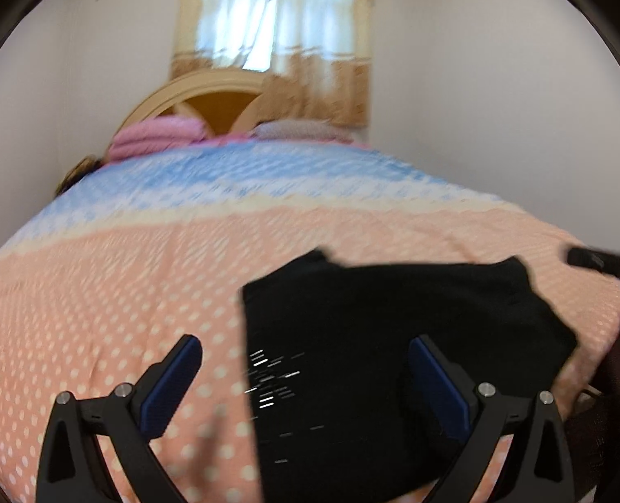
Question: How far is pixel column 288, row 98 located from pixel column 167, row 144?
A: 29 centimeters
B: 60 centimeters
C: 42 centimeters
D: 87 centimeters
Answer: D

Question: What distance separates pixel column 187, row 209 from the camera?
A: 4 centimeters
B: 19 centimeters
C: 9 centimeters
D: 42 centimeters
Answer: D

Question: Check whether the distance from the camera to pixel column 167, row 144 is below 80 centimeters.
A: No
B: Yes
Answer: A

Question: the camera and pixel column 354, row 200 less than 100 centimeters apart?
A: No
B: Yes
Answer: B

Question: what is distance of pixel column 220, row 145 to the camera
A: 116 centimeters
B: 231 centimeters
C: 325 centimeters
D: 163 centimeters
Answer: A

